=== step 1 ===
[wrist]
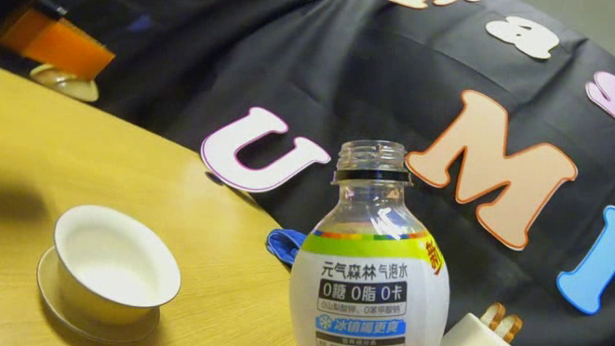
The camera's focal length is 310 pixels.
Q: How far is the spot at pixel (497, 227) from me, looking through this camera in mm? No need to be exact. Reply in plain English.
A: The spot at pixel (497, 227) has a depth from the camera of 604 millimeters.
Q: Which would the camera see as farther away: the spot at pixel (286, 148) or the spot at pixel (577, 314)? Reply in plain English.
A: Given the spot at pixel (286, 148) and the spot at pixel (577, 314), the farther one from the lens is the spot at pixel (286, 148).
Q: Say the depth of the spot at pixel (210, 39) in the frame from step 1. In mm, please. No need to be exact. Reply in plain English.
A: Relative to the camera, the spot at pixel (210, 39) in the frame from step 1 sits at a depth of 827 millimeters.
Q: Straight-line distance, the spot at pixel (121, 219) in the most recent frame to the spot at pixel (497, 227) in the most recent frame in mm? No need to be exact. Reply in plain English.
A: Between the spot at pixel (121, 219) in the most recent frame and the spot at pixel (497, 227) in the most recent frame, the distance is 732 millimeters.
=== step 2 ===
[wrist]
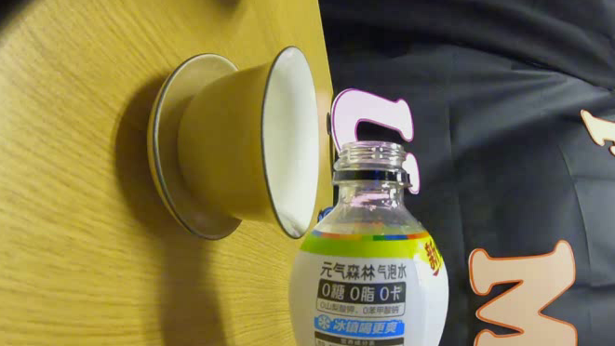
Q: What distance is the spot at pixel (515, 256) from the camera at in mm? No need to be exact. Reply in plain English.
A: The estimated depth of the spot at pixel (515, 256) from the camera is 612 millimeters.
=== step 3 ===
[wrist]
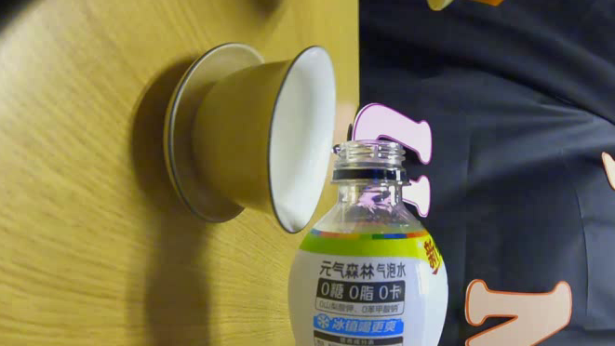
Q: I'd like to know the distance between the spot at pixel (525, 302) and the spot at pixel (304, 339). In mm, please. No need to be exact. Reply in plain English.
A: The distance of the spot at pixel (525, 302) from the spot at pixel (304, 339) is about 737 millimeters.
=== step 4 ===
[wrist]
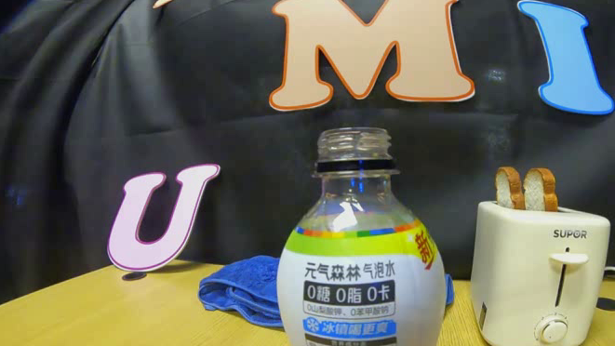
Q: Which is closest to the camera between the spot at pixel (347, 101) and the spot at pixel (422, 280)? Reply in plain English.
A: Between the spot at pixel (347, 101) and the spot at pixel (422, 280), the one that comes first in depth is the spot at pixel (422, 280).
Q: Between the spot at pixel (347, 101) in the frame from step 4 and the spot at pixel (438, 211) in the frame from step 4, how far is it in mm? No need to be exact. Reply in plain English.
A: The spot at pixel (347, 101) in the frame from step 4 lies at a distance from the spot at pixel (438, 211) in the frame from step 4 of about 290 millimeters.
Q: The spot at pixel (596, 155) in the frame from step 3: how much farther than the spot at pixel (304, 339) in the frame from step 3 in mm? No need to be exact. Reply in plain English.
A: The camera's distance to the spot at pixel (596, 155) in the frame from step 3 is greater than its distance to the spot at pixel (304, 339) in the frame from step 3 by 650 millimeters.
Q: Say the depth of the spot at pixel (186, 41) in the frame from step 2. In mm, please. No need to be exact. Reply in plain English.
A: The depth of the spot at pixel (186, 41) in the frame from step 2 is 162 millimeters.
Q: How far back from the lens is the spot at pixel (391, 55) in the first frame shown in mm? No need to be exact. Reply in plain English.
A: The depth of the spot at pixel (391, 55) in the first frame shown is 886 millimeters.
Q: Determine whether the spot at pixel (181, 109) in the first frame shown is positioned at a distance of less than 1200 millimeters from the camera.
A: yes
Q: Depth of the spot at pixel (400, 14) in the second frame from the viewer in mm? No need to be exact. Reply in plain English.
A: The spot at pixel (400, 14) in the second frame appears at a camera distance of 724 millimeters.
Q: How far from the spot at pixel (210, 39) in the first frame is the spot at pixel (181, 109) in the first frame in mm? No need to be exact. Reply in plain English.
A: The straight-line distance between the spot at pixel (181, 109) in the first frame and the spot at pixel (210, 39) in the first frame is 271 millimeters.
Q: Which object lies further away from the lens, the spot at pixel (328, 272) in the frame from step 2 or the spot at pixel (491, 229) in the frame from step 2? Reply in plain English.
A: Of the spot at pixel (328, 272) in the frame from step 2 and the spot at pixel (491, 229) in the frame from step 2, the camera is farther from the spot at pixel (491, 229) in the frame from step 2.
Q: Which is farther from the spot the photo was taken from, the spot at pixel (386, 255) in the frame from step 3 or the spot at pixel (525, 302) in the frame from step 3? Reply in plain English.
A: Between the spot at pixel (386, 255) in the frame from step 3 and the spot at pixel (525, 302) in the frame from step 3, the greater distance from the camera belongs to the spot at pixel (525, 302) in the frame from step 3.
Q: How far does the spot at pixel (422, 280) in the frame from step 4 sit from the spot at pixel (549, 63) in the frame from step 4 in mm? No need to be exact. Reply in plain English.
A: The actual distance between the spot at pixel (549, 63) in the frame from step 4 and the spot at pixel (422, 280) in the frame from step 4 is close to 609 millimeters.
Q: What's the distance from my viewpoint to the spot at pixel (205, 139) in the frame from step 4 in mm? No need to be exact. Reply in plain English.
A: The distance from the camera to the spot at pixel (205, 139) in the frame from step 4 comes out to 720 millimeters.
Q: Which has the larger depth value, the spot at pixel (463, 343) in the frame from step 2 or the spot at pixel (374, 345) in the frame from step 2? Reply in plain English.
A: Of the spot at pixel (463, 343) in the frame from step 2 and the spot at pixel (374, 345) in the frame from step 2, the one with the larger depth is the spot at pixel (463, 343) in the frame from step 2.
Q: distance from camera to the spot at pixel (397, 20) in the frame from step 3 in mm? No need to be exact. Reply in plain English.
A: Looking through the camera, the spot at pixel (397, 20) in the frame from step 3 is about 726 millimeters away.
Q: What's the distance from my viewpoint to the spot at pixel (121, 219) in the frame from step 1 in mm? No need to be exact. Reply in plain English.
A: The spot at pixel (121, 219) in the frame from step 1 sits 201 millimeters from the camera.
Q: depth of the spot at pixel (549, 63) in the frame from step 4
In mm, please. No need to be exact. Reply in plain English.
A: The spot at pixel (549, 63) in the frame from step 4 is at a depth of 411 millimeters.
